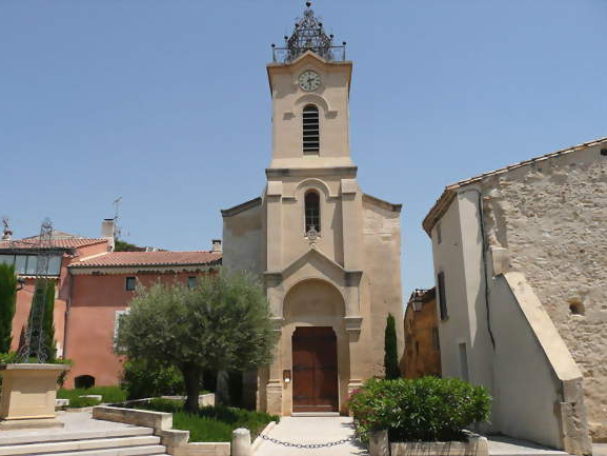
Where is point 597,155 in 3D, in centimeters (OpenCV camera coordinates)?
(861, -213, 1617)

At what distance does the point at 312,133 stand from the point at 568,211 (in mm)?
12237

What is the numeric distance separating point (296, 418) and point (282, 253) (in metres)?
6.55

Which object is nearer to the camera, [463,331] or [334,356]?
[463,331]

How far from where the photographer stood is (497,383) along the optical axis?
15.2m

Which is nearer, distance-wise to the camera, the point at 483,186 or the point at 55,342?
the point at 483,186

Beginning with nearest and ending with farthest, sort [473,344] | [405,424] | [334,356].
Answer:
1. [405,424]
2. [473,344]
3. [334,356]

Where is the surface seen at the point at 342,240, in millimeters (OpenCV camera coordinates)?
(1629, 529, 22948)

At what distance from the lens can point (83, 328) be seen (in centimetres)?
3059

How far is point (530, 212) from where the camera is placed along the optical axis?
1619cm

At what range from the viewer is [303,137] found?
24893 millimetres

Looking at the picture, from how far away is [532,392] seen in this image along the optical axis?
13.4 meters

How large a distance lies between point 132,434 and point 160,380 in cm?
856

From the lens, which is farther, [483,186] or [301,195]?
[301,195]

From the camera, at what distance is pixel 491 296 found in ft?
51.6

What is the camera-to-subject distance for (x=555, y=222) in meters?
16.0

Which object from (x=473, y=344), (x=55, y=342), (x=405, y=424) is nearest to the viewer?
(x=405, y=424)

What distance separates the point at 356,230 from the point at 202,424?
10953 mm

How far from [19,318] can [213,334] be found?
1801 cm

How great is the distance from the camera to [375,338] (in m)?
22.3

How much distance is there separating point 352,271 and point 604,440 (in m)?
10.4

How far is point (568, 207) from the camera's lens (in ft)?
52.5

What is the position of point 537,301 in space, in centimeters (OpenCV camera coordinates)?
(615, 194, 1449)
